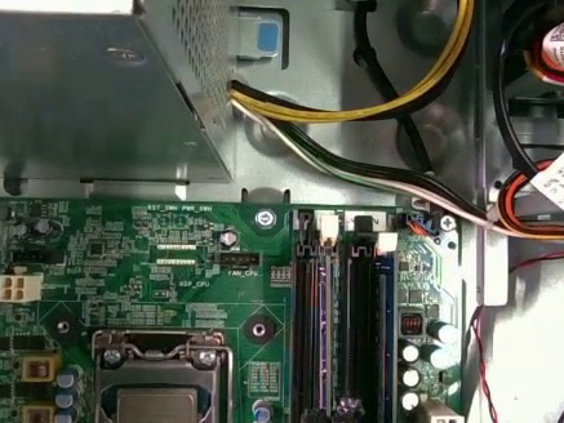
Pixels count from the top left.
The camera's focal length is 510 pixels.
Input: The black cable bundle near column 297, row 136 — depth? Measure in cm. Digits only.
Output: 19.4
